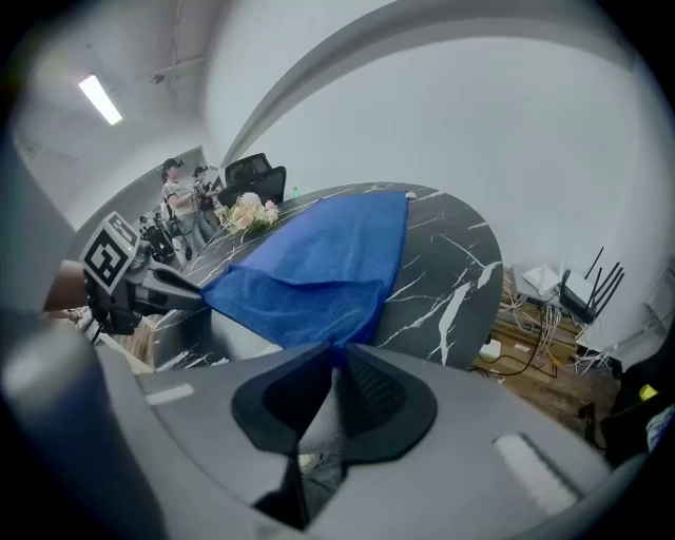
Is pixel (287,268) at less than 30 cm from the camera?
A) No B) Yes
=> B)
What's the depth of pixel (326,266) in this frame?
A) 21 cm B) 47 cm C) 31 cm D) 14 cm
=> A)
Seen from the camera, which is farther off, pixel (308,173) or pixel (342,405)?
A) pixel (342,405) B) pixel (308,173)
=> B)
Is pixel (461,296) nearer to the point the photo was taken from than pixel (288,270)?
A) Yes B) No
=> A)
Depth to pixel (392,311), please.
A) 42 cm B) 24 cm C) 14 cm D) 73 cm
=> C)
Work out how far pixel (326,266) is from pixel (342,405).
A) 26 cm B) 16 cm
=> B)
